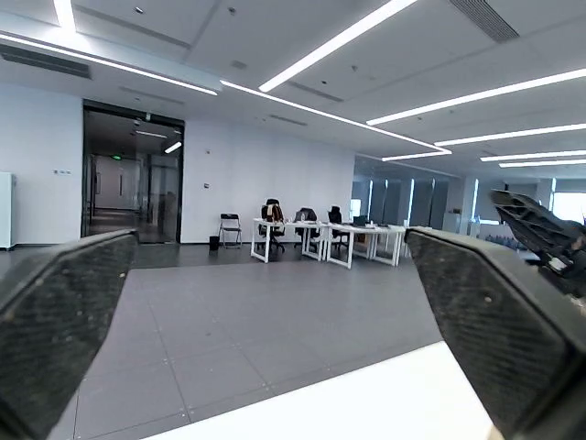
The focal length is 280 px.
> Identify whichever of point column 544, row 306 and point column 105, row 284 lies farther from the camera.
point column 105, row 284
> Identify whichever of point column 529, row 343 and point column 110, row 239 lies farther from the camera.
point column 110, row 239
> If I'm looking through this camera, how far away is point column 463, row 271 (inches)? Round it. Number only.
3
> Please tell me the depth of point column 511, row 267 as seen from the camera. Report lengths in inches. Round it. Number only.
2
